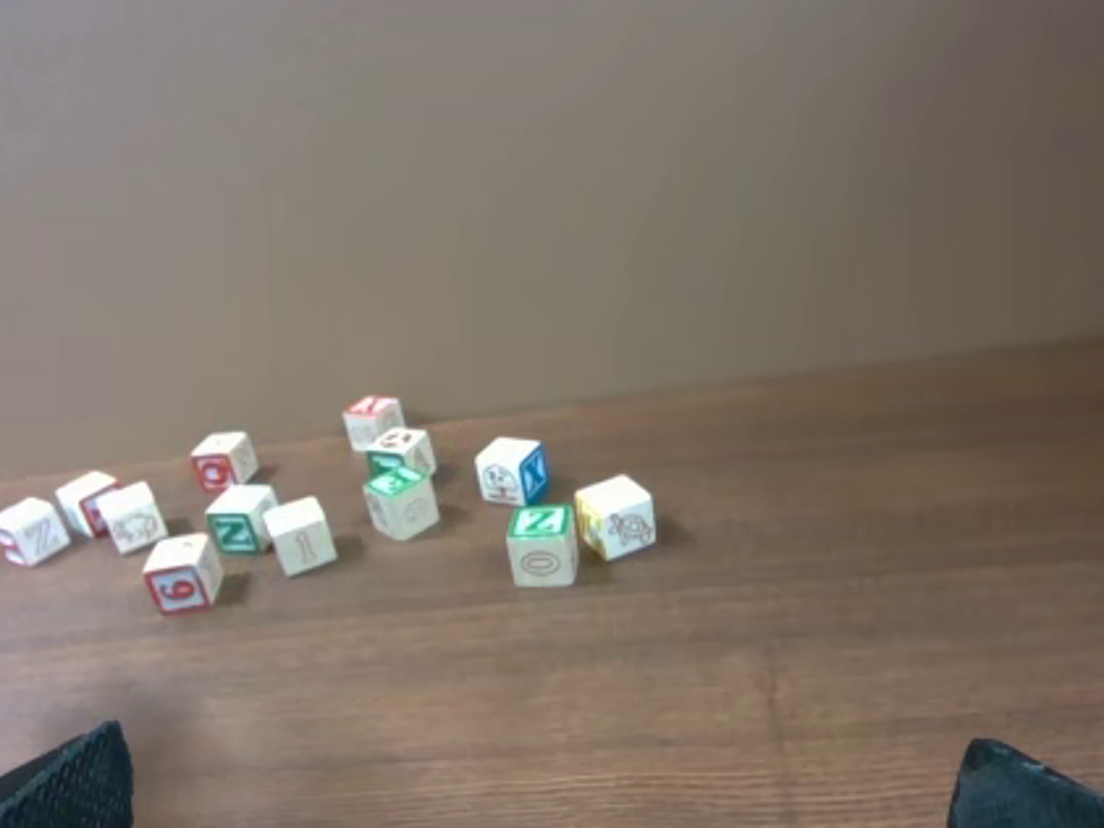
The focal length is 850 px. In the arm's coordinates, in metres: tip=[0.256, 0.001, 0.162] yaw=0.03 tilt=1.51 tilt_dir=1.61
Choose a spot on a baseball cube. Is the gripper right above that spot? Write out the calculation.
Baseball cube: pixel (297, 522)
Spot straight below the gripper: below the image
Error right in the image ≈ -0.162 m
Error up in the image ≈ 0.335 m
Image right, in the arm's axes = (cos(yaw), sin(yaw)) = (cos(0.03), sin(0.03)) = (1.000, 0.030)
Image up, in the arm's axes = (-sin(yaw), cos(yaw)) = (-0.030, 1.000)
Move = error right × image right + error up × image up = -0.162 × (1.000, 0.030) + 0.335 × (-0.030, 1.000) = (-0.172, 0.330) m
New position = tip + move = (0.256, 0.001) + (-0.172, 0.330) = (0.084, 0.331) m
Distance to move = √((-0.172)² + 0.330²) = 0.372 m
Lined up (within 0.02 m)? 0.372 ≥ 0.02, so no
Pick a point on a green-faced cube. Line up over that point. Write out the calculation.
Green-faced cube: pixel (541, 541)
Spot straight below the gripper: below the image
Error right in the image ≈ -0.024 m
Error up in the image ≈ 0.290 m
Image right, in the arm's axes = (cos(yaw), sin(yaw)) = (cos(0.03), sin(0.03)) = (1.000, 0.030)
Image up, in the arm's axes = (-sin(yaw), cos(yaw)) = (-0.030, 1.000)
Move = error right × image right + error up × image up = -0.024 × (1.000, 0.030) + 0.290 × (-0.030, 1.000) = (-0.033, 0.289) m
New position = tip + move = (0.256, 0.001) + (-0.033, 0.289) = (0.223, 0.290) m
Distance to move = √((-0.033)² + 0.289²) = 0.291 m
Lined up already (within 0.02 m)? 0.291 ≥ 0.02, so no
